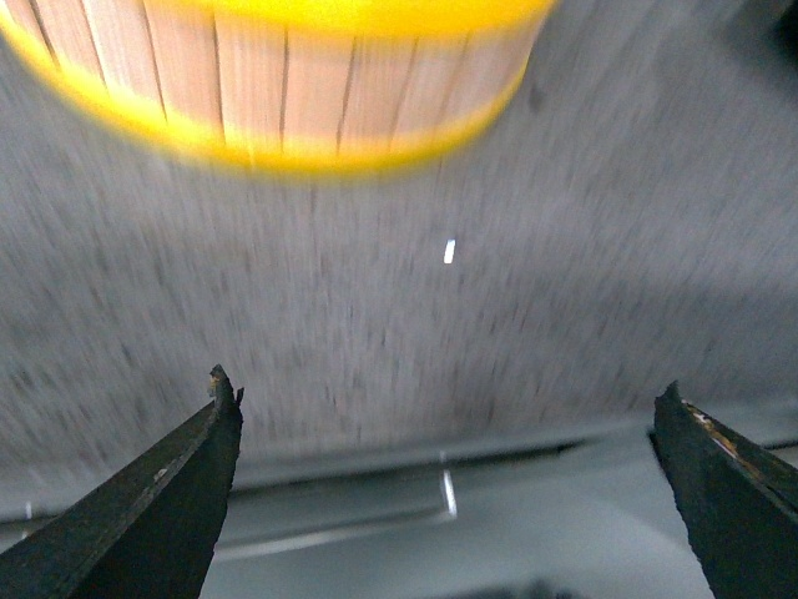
<question>What's the straight-line gap from fingertip to the yellow-rimmed wooden steamer basket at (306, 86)?</question>
<answer>9.6 centimeters</answer>
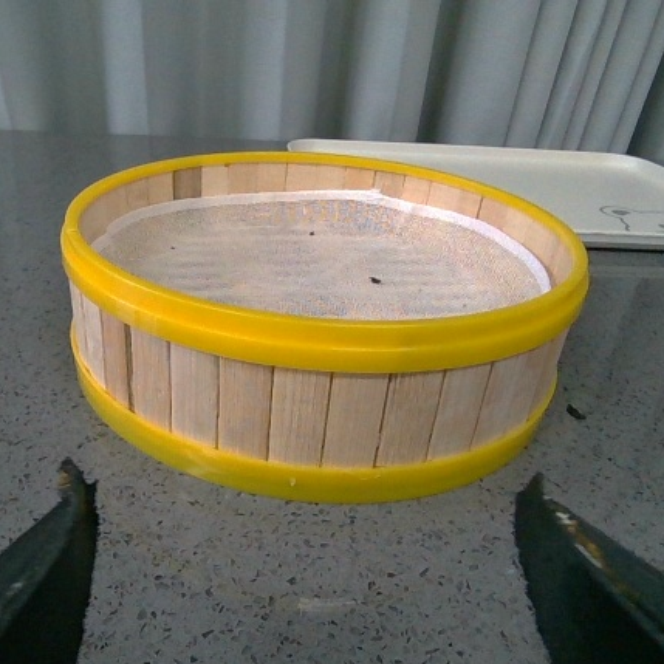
<question>What's the straight-line gap from fingertip to the yellow-rimmed wooden steamer basket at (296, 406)?</question>
<answer>9.1 centimeters</answer>
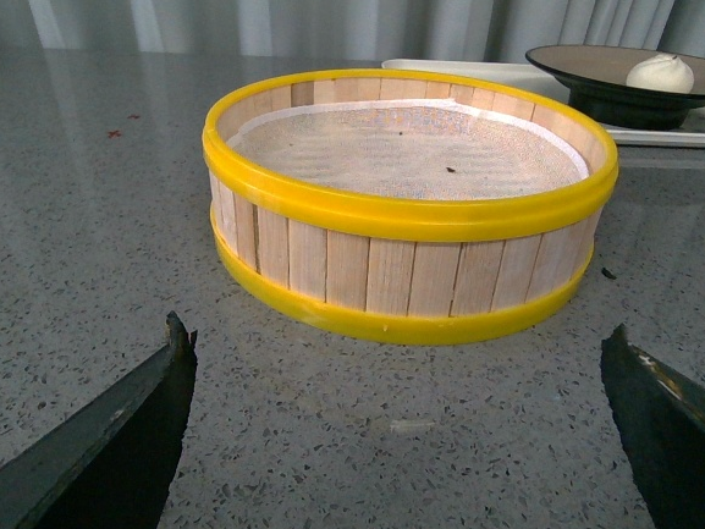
<question>What's the straight-line gap from fingertip to the yellow-rimmed wooden steamer basket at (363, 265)?</question>
<answer>9.3 centimeters</answer>
